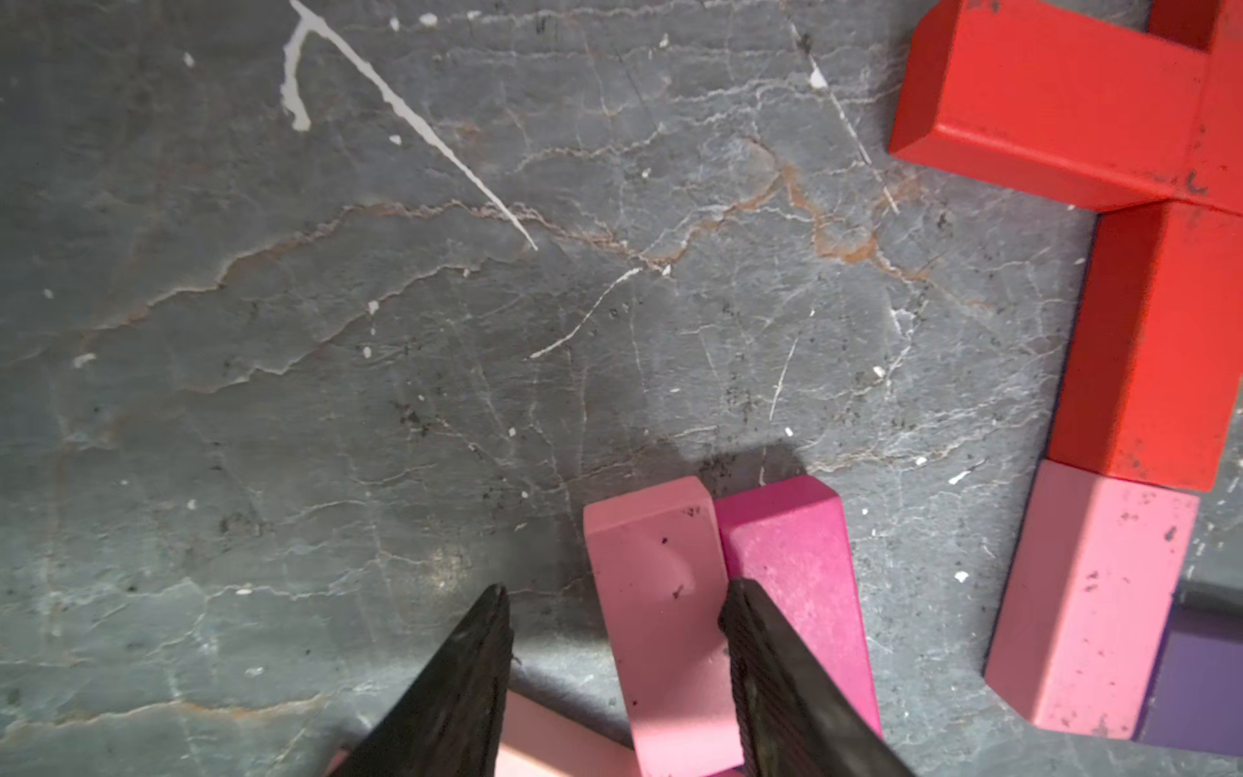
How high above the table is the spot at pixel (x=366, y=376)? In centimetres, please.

0.0 cm

